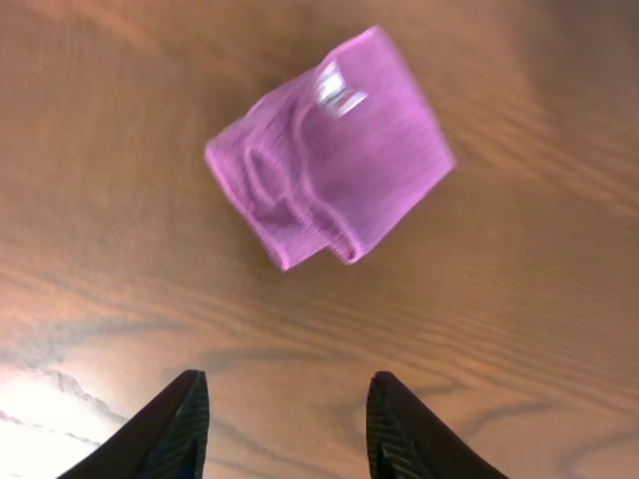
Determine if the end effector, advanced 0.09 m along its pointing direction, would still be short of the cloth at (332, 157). Yes
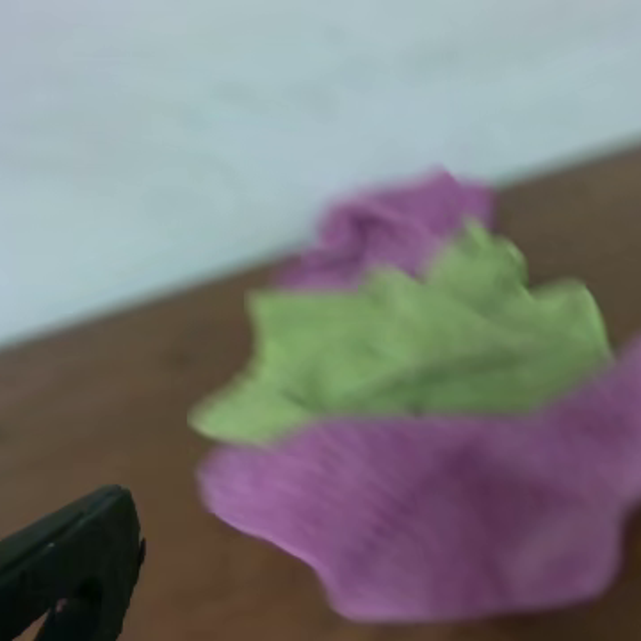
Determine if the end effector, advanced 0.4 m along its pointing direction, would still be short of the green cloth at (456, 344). No
